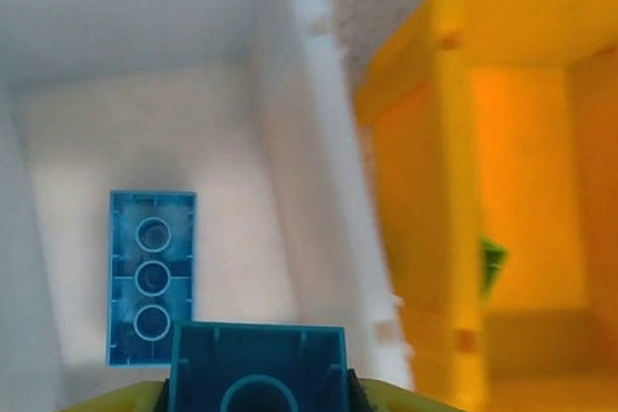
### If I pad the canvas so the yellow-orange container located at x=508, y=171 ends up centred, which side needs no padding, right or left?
left

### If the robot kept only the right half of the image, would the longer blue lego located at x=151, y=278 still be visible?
no

